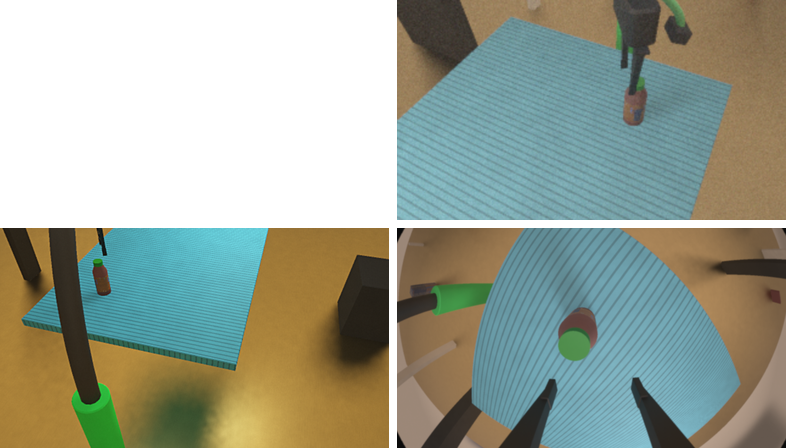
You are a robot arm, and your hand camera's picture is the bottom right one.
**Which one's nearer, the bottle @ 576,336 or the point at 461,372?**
the bottle @ 576,336

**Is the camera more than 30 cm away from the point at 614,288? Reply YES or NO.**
NO

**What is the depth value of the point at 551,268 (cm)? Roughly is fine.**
21 cm

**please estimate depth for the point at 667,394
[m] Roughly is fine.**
0.30 m

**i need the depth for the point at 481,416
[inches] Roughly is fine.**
53 in

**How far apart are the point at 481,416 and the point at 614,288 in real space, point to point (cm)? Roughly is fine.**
244 cm

